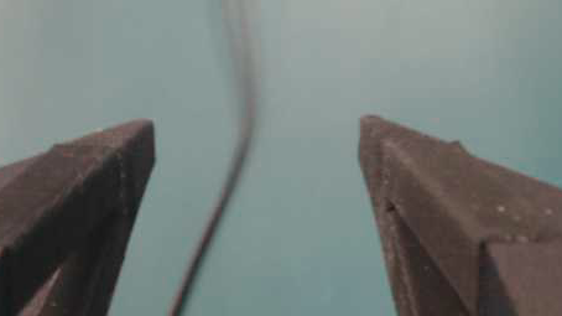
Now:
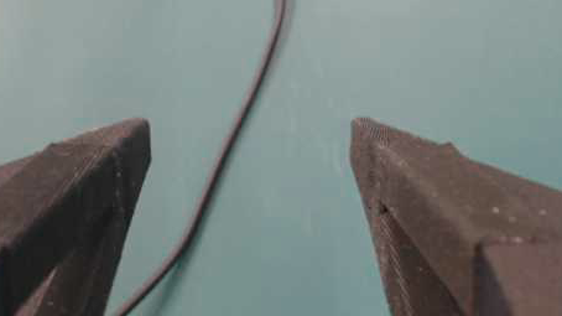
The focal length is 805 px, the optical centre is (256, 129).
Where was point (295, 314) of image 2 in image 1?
out of view
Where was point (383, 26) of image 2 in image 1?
[344, 140]
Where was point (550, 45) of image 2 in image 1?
[499, 158]
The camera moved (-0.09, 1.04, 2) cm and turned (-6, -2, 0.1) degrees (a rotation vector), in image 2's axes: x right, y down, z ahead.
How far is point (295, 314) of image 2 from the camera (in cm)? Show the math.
Same point in image 1: out of view, so can't triangulate
Estimated depth: about 27.9 cm
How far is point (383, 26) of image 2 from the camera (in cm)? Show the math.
Same point in image 1: (344, 140)
Lens distortion: small
With the camera's turn undone = (344, 140) rotated by (6, 2, -0.1) degrees = (373, 55)
Shift in y = 55 - 26 = 29 px
Pixels from centre = 55 - 129 = -74 px
Depth = (focal length * move down - pixels from centre * move ahead) / shift = (805 * 1.04 - (-74) * 2) / 29 = (837.2 - (-148)) / 29 = 985.2 / 29 = 34.0 cm
